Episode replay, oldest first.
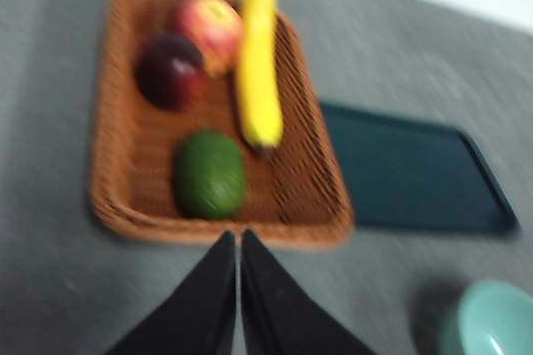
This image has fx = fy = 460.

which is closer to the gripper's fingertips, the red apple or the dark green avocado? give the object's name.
dark green avocado

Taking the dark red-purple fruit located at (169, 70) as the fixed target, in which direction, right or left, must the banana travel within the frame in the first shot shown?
left

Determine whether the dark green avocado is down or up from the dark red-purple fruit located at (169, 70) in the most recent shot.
down

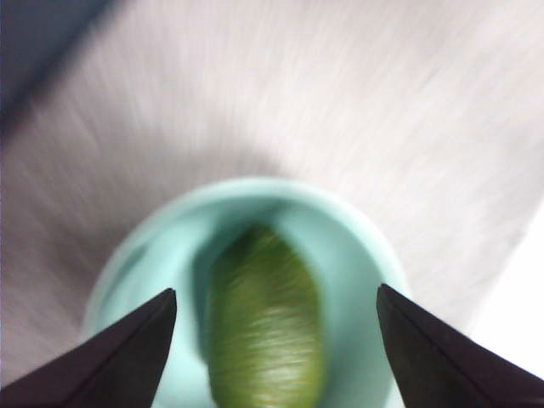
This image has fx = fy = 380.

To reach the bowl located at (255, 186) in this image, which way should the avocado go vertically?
up

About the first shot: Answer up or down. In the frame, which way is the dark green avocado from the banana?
down

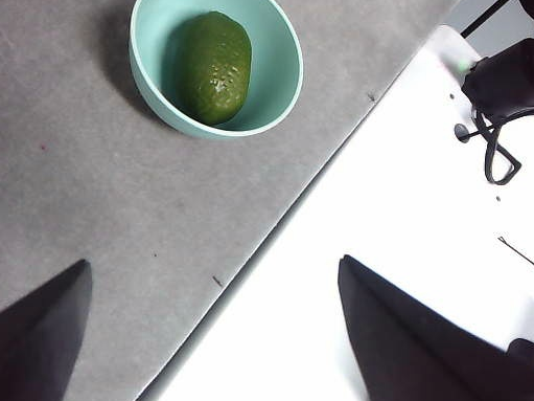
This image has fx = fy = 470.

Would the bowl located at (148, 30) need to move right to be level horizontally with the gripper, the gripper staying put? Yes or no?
yes

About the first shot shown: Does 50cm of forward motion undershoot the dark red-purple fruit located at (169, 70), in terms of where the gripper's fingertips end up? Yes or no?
no

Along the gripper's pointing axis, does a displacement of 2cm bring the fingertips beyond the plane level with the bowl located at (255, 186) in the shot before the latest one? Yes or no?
no

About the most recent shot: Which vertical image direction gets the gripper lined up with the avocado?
up

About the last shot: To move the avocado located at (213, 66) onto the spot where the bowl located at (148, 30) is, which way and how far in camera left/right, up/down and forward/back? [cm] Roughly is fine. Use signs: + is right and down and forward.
(-4, -3, 2)

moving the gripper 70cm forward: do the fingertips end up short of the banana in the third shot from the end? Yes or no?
no

